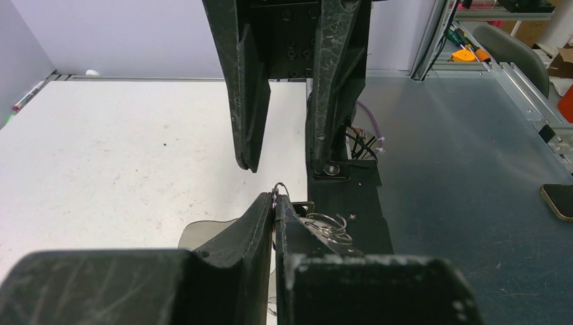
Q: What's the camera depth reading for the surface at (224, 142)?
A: ~24.6in.
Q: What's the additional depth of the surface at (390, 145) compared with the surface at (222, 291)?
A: ~22.4in.
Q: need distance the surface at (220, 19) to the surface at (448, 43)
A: ~40.4in.
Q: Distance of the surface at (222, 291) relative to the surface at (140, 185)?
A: ~22.4in.
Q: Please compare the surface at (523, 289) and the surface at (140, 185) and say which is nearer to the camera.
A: The surface at (523, 289).
